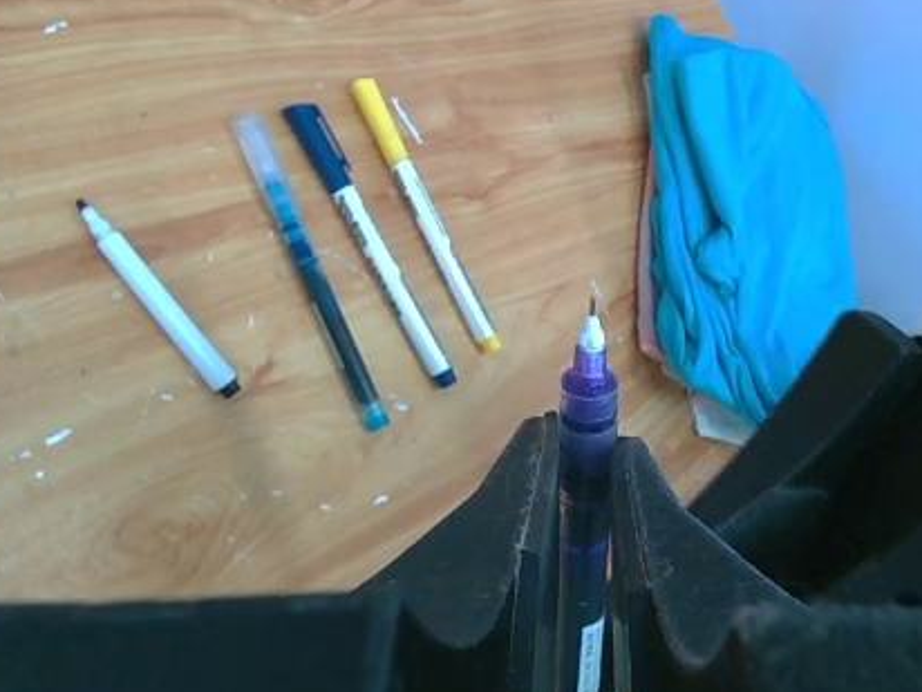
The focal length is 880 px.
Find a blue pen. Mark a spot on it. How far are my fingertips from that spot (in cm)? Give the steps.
Where the fingertips would meet: pixel (586, 446), depth ≈ 14.9 cm
Blue pen: pixel (251, 133), depth ≈ 36.0 cm
Forward = object depth - fingertip depth = 36.0 - 14.9 = 21.1 cm
Right of the fingertips ≈ -14.0 cm
Down from the fingertips ≈ -10.3 cm
Total distance = √(forward² + right² + down²) = √(21.1² + (-14.0)² + (-10.3)²) = 27.3 cm
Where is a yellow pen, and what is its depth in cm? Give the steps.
Location: (365, 92)
Edge pixels: (360, 80), (494, 351)
Size in pixels = √((494 - 360)² + (351 - 80)²) = 302 px
Real size ≈ 14.1 cm
Distance = focal length · real size / size in pixels = 880 · 14.1 / 302 = 41.1 cm
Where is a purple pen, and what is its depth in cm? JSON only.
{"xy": [589, 386], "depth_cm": 13.6}
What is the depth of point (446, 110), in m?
0.455
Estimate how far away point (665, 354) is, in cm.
50.2
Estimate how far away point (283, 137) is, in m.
0.377
